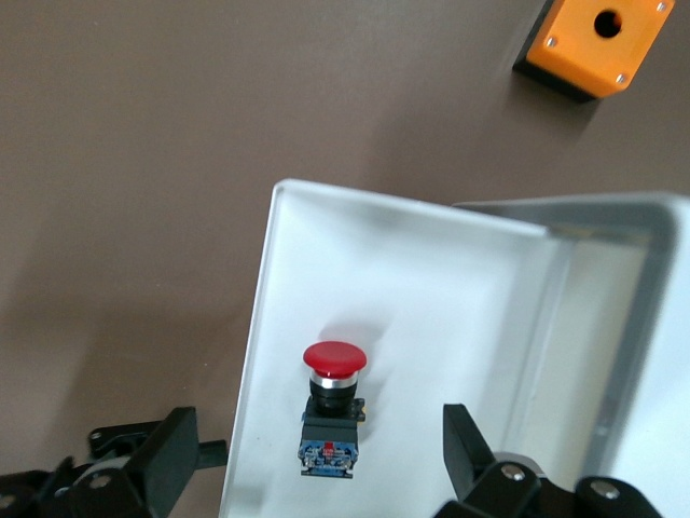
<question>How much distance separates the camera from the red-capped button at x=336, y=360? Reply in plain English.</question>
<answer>Measured from the camera, the red-capped button at x=336, y=360 is 241 mm away.</answer>
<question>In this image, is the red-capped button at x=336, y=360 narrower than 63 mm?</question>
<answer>yes</answer>
